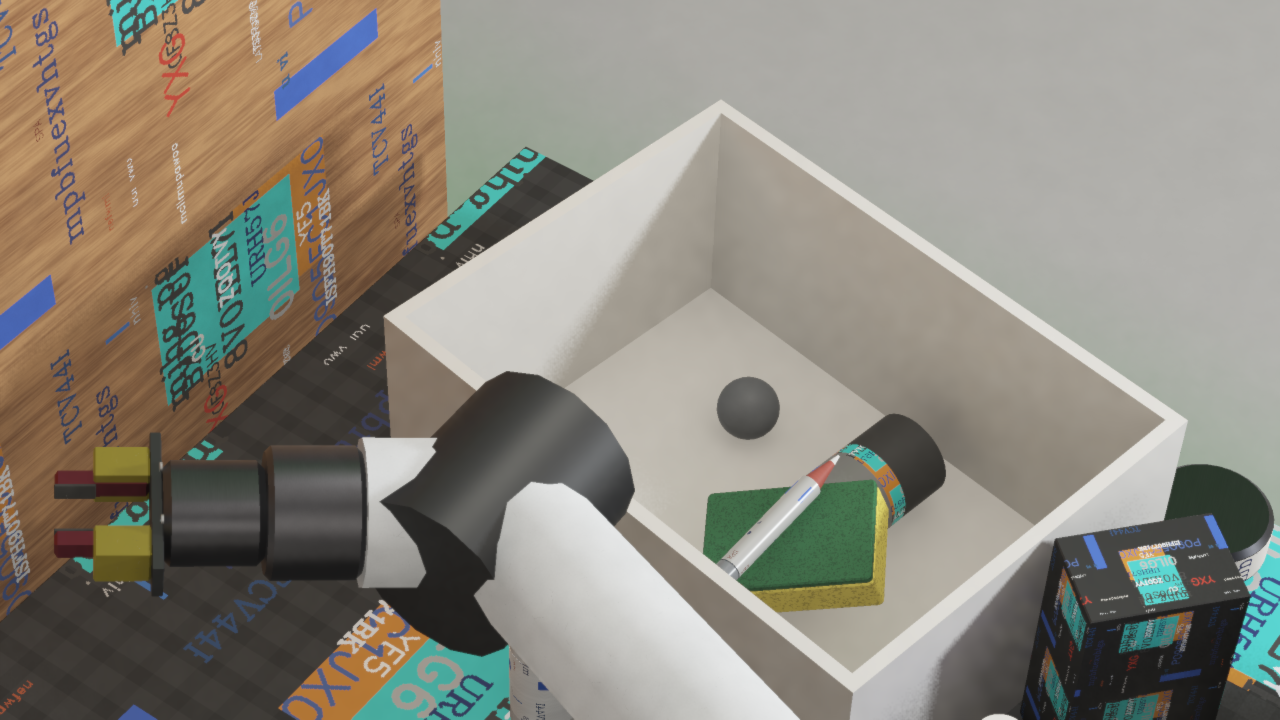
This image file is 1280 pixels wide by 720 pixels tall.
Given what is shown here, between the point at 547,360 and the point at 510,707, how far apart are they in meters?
0.271

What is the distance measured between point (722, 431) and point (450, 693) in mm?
283

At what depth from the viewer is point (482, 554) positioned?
55.99 inches

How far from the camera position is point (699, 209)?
1.973m

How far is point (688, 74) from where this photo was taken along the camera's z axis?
10.976 feet

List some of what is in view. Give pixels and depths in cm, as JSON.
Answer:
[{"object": "box", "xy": [1137, 624], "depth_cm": 164.1}, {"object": "marker", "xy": [775, 521], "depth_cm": 174.3}]

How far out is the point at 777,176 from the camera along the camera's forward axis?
1913mm

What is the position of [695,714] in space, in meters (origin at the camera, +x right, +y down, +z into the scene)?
(0.026, 0.163, 1.318)

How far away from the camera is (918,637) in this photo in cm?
162.1

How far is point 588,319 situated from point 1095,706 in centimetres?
46.0

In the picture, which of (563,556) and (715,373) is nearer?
(563,556)

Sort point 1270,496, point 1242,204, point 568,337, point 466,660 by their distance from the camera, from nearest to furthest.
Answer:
point 466,660
point 568,337
point 1270,496
point 1242,204

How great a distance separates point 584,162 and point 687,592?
5.265 feet

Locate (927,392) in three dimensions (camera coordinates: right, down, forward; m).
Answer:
(0.192, 0.022, 1.912)

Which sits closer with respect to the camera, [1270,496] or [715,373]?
[715,373]

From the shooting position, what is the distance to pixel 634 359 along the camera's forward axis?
1994mm

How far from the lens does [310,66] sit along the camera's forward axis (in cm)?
201.1

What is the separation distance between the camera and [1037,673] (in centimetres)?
174.6
